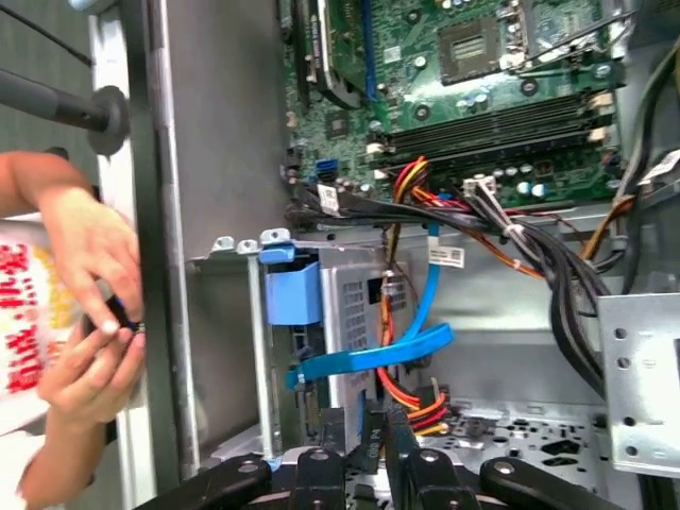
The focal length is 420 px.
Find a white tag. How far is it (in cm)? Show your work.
Position in the image: (326, 191)
Edge pixels: (326, 186), (330, 214)
Size in the image = sqrt((330 - 326)**2 + (214 - 186)**2) = 28 px
Physical size ~ 1.9 cm
Depth = focal length * physical size / size in the image = 420 * 1.9 / 28 = 28.5 cm
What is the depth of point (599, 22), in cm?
24.5
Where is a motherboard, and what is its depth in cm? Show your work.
Position in the image: (473, 85)
Edge pixels: (287, 103), (614, 103)
Size in the image = 614 - 287 = 327 px
Physical size ~ 24.7 cm
Depth = focal length * physical size / size in the image = 420 * 24.7 / 327 = 31.7 cm
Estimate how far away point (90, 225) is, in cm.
46.5
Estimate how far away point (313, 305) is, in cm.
20.9
